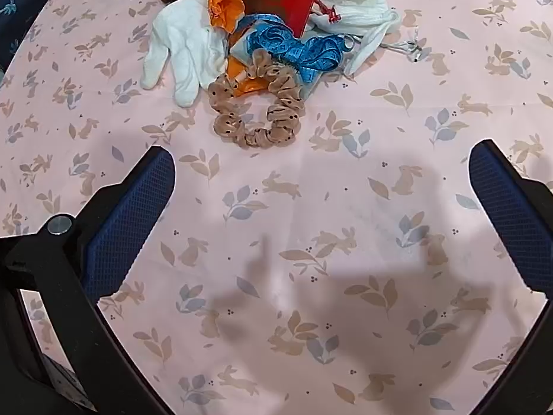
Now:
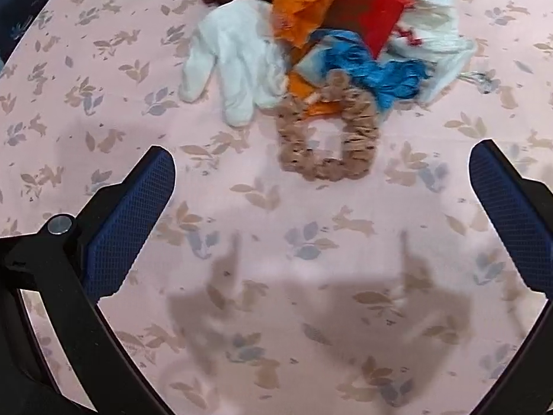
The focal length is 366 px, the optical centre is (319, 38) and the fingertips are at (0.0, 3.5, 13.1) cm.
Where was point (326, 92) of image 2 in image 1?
[251, 69]
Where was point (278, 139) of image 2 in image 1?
[215, 114]
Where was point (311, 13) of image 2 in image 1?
[234, 1]
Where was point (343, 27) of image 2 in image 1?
[266, 11]
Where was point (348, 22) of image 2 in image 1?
[270, 6]
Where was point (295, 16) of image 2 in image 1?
[219, 6]
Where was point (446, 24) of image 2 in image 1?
out of view
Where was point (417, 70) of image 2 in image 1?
[336, 44]
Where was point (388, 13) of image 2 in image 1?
out of view
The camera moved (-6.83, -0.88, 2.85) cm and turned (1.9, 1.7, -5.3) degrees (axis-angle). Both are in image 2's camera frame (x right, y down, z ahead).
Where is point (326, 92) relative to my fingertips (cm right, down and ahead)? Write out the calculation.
In image 1: (251, 69)
Lens distortion: small
Without the rotation = (251, 69) rotated by (-1.9, -1.7, 5.3) degrees = (236, 74)
Shift in x = 236 − 326 = -90 px
Pixels from centre = 236 − 319 = -83 px
Depth = (focal length × move right − pixels from centre × move ahead) ÷ shift = (366 × (-6.83) − (-83) × 2.85) ÷ (-90) = (-2499.78 − (-236.55)) ÷ (-90) = -2263.23 ÷ (-90) = 25.1 cm
Right of the camera = (x − centre x) × depth ÷ focal length = (326 − 319) × 25.1 ÷ 366 = 0.5 cm
Down from the camera = (y − centre y) × depth ÷ focal length = (92 − 38) × 25.1 ÷ 366 = 3.7 cm
From the fingertips = (right, down, depth) − fingertips = (0.5, 3.7, 25.1) − (0.0, 3.5, 13.1) = (0.5, 0.2, 12.0) cm
Is that point where the fingertips would close? no
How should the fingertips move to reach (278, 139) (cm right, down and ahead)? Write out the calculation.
In image 1: (215, 114)
Lens distortion: small
Without the rotation = (215, 114) rotated by (-1.9, -1.7, 5.3) degrees = (195, 117)
Shift in x = 195 − 278 = -83 px
Pixels from centre = 195 − 319 = -124 px
Depth = (focal length × move right − pixels from centre × move ahead) ÷ shift = (366 × (-6.83) − (-124) × 2.85) ÷ (-83) = (-2499.78 − (-353.4)) ÷ (-83) = -2146.38 ÷ (-83) = 25.9 cm
Right of the camera ≈ -3.0 cm
Down from the camera ≈ 7.3 cm
From the fingertips = (right, down, depth) − fingertips = (-3.0, 7.3, 25.9) − (0.0, 3.5, 13.1) = (-3.0, 3.8, 12.8) cm
Is that point where the fingertips would close? no
